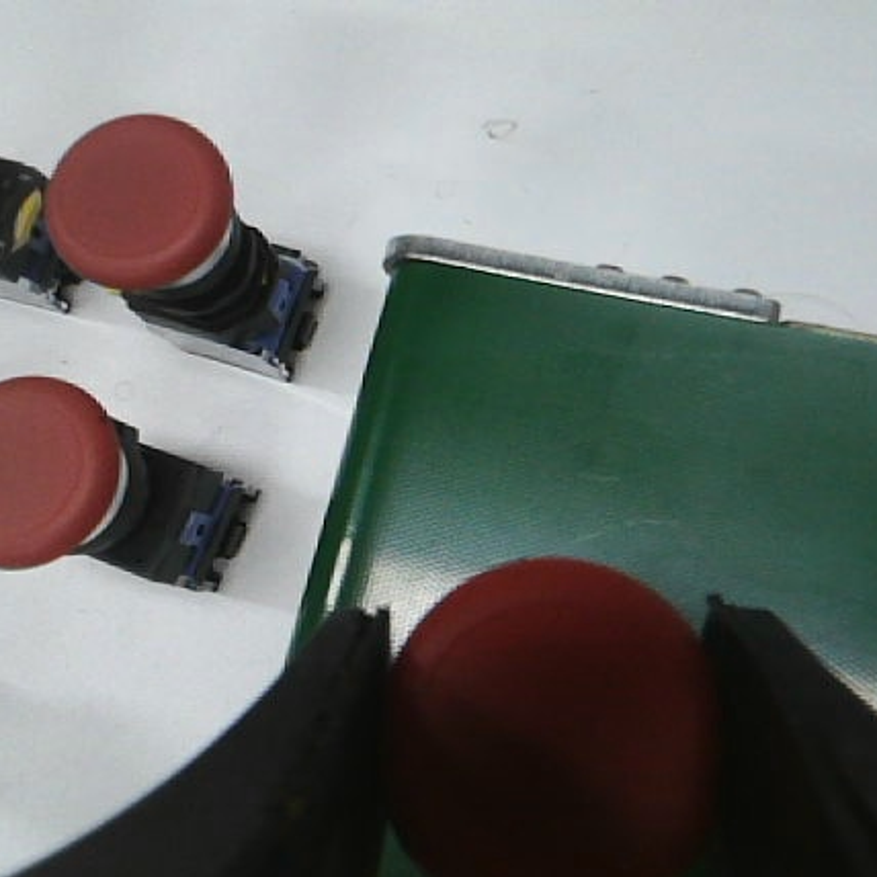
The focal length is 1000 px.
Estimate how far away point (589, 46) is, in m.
0.288
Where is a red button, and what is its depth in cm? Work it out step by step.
Position in the image: (23, 466)
Opposite edges: (24, 378), (24, 566)
Apparent span = 566 - 378 = 188 px
True span ≈ 3.6 cm
Depth = focal length × true span / apparent span = 1000 × 3.6 / 188 = 19.1 cm
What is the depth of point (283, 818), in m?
0.077
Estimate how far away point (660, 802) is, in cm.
10.3
